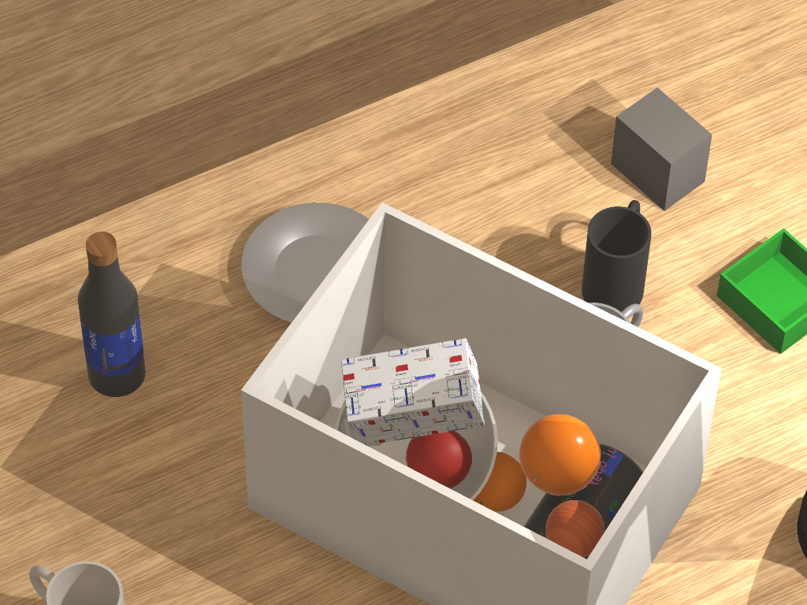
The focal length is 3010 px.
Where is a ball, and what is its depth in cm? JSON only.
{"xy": [575, 527], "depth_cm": 287.5}
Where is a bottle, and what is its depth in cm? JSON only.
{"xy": [110, 321], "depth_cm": 300.7}
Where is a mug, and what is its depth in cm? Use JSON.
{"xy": [616, 257], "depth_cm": 309.8}
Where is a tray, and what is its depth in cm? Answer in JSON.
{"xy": [770, 290], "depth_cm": 320.3}
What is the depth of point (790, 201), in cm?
327.4
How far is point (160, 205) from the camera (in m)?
3.261
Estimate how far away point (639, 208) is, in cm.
317.7
